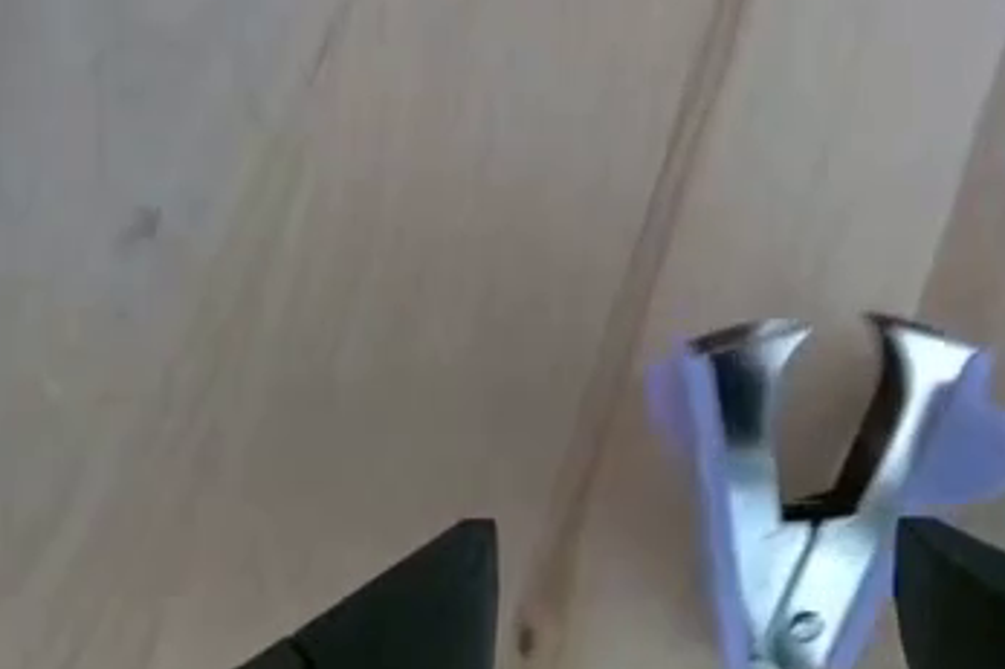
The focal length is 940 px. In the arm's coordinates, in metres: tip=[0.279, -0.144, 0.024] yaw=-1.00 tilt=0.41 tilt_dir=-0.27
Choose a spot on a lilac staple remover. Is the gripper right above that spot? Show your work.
Lilac staple remover: pixel (838, 496)
Going straight down, the gripper lands at: (622, 506)
Offset right in the picture: about 0.028 m
Offset up in the picture: about 0.002 m
Picture right, in the arm's axes = (cos(yaw), sin(yaw)) = (cos(-1.00), sin(-1.00)) = (0.540, -0.841)
Picture up, in the arm's axes = (-sin(yaw), cos(yaw)) = (0.841, 0.540)
Move = offset right * picture right + offset up * picture up = 0.028 * (0.540, -0.841) + 0.002 * (0.841, 0.540) = (0.017, -0.022) m
Goal = tip + move = (0.279, -0.144) + (0.017, -0.022) = (0.296, -0.166) m
Length of the move = sqrt(0.017^2 + (-0.022)^2) = 0.028 m
Lined up (within 0.02 m)? 0.028 >= 0.02, so no
